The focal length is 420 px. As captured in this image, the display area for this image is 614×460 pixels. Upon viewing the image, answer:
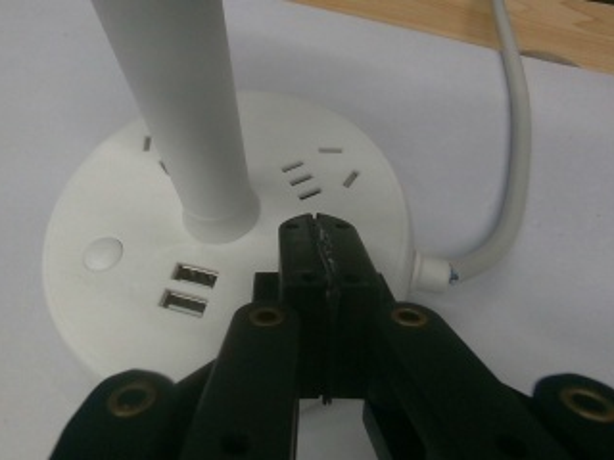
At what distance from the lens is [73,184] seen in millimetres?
136

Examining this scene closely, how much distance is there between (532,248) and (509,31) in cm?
12.6

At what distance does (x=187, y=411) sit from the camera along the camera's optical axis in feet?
0.197

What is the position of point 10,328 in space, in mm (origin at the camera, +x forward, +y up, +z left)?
(140, -35, 106)

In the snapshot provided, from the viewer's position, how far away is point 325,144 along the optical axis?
146 millimetres

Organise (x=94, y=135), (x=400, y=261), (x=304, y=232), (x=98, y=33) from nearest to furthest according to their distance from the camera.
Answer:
(x=304, y=232)
(x=400, y=261)
(x=94, y=135)
(x=98, y=33)

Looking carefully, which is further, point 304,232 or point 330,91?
point 330,91

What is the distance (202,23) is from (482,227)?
5.09 inches

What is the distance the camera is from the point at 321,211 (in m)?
0.130

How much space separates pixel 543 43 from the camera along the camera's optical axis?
0.834 feet

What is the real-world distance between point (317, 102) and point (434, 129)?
0.055m

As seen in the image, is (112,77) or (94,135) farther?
(112,77)

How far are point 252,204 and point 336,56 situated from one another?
0.422 ft

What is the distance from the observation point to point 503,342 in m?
0.141

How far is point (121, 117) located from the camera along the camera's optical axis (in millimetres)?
194

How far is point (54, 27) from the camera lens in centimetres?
23.4

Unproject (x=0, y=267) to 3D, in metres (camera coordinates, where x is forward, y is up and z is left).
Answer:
(0.152, -0.015, 0.119)

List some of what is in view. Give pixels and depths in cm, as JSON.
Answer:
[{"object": "white desk lamp", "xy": [225, 253], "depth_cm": 12.2}]
